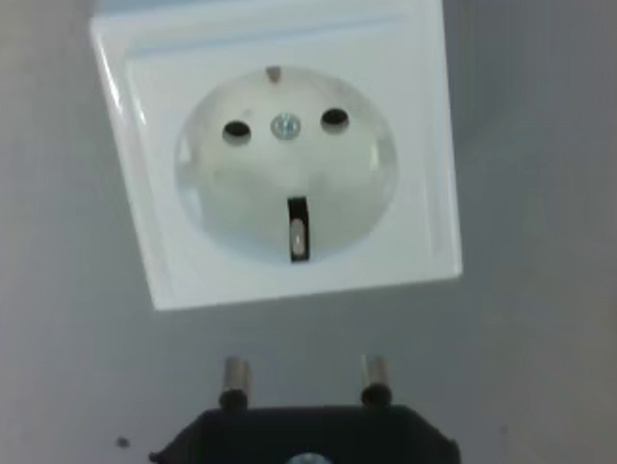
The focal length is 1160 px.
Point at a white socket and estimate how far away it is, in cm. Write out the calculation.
Pixel: (271, 46)
Edge pixels: (113, 129), (445, 85)
Size in pixels = sqrt((445 - 113)**2 + (129 - 85)**2) = 335 px
Actual size ~ 5.9 cm
Distance from the camera = focal length * actual size / size in pixels = 1160 * 5.9 / 335 = 20.4 cm
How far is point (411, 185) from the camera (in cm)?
21.2
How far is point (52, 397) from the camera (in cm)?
29.7
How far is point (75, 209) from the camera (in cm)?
27.0
